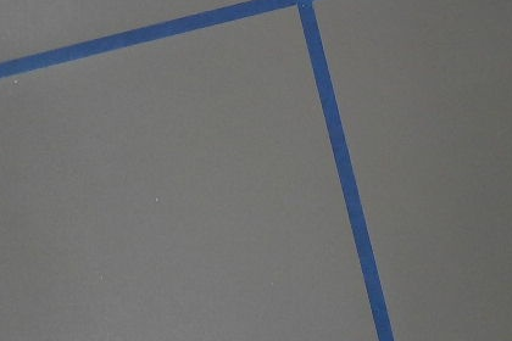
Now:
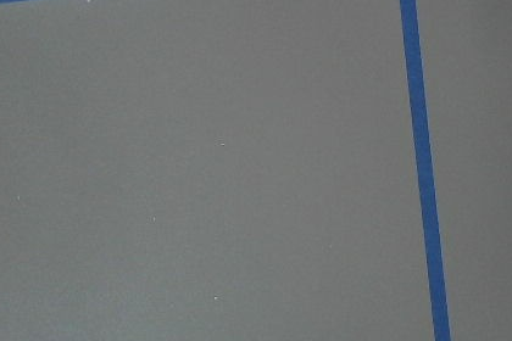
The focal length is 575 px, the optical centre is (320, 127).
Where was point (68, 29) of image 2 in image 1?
[2, 110]
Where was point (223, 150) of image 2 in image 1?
[159, 206]
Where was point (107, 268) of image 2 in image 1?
[66, 330]
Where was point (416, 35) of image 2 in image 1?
[326, 74]
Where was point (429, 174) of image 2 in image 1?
[357, 205]
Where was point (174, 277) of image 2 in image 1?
[129, 331]
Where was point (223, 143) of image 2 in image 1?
[158, 199]
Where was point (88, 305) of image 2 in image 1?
out of view
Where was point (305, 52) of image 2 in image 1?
[224, 104]
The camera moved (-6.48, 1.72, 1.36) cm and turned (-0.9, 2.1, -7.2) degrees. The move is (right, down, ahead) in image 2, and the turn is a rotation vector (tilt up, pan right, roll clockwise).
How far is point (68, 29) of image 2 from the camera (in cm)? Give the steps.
In image 1: (2, 110)
Lens distortion: small
With the camera's turn undone = (2, 110) rotated by (0.9, -2.1, 7.2) degrees = (-21, 59)
Parallax in x = -21 - 68 = -89 px
Pixels from centre = -21 - 320 = -341 px
Depth = (focal length · move right - pixels from centre · move ahead) / parallax = (575 · (-6.48) - (-341) · 1.36) / (-89) = (-3726 - (-463.76)) / (-89) = -3262.24 / (-89) = 36.7 cm
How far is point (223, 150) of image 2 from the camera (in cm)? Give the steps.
In image 1: (159, 206)
Lens distortion: small
With the camera's turn undone = (159, 206) rotated by (0.9, -2.1, 7.2) degrees = (128, 175)
Parallax in x = 128 - 223 = -95 px
Pixels from centre = 128 - 320 = -192 px
Depth = (focal length · move right - pixels from centre · move ahead) / parallax = (575 · (-6.48) - (-192) · 1.36) / (-95) = (-3726 - (-261.12)) / (-95) = -3464.88 / (-95) = 36.5 cm
